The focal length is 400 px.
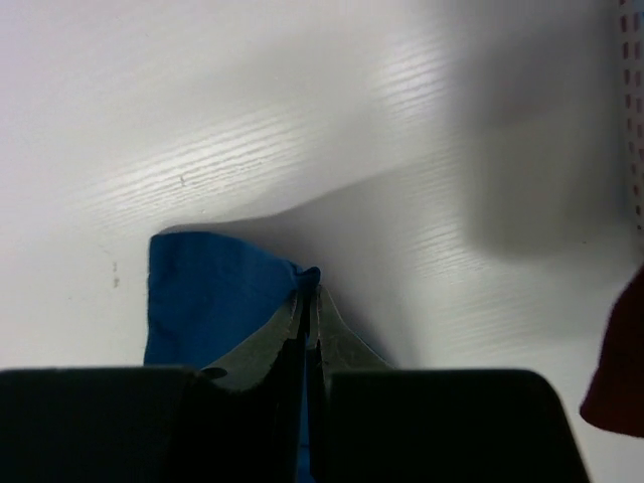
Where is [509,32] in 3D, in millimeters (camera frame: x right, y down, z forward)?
(91, -103, 192)

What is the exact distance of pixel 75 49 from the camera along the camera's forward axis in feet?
0.68

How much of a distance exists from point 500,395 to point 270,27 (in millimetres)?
210

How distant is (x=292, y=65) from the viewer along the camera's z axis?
0.20m

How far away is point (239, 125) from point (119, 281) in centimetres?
12.7

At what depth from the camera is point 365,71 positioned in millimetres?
202

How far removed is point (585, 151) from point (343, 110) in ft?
0.42

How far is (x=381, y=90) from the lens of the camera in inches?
8.05

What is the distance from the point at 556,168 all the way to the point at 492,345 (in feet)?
0.37

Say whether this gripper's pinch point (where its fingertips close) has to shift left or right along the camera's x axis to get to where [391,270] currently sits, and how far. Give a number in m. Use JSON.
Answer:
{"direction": "right", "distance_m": 0.045}

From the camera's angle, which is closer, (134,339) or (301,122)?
(301,122)

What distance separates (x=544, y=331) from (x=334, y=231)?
0.14 meters

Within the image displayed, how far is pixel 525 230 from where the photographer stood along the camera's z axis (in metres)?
0.22

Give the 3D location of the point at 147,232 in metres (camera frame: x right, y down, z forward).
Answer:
(-0.106, -0.007, 0.238)

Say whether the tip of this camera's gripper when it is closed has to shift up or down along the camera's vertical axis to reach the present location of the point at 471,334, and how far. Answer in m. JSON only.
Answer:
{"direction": "down", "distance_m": 0.037}

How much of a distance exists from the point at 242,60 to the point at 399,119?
0.286 feet

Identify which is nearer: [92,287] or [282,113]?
[282,113]

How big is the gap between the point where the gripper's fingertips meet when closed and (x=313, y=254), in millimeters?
88

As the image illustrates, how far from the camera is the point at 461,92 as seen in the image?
0.20 m

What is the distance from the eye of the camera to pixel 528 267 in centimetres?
23.0

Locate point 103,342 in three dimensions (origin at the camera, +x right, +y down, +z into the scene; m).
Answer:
(-0.149, 0.066, 0.266)

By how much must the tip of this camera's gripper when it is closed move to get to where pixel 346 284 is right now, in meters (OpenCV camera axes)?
(0.019, 0.005, 0.091)

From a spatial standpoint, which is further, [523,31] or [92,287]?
[92,287]

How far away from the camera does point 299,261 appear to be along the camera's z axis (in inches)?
9.36

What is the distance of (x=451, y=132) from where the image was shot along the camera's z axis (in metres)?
0.21
